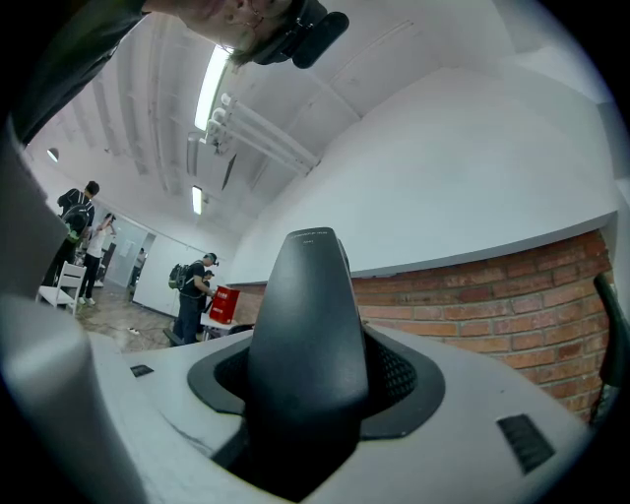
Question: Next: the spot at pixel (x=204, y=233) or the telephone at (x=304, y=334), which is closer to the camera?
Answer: The telephone at (x=304, y=334).

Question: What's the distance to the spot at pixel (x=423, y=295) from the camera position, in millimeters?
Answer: 503 millimeters.

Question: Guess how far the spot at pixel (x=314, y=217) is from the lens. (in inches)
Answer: 44.4 inches.

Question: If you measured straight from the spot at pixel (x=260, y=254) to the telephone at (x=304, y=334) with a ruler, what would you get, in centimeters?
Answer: 201.4 centimeters.

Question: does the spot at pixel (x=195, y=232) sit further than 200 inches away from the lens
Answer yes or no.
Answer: No.

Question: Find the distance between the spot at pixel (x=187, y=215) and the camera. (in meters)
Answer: 3.443 meters.

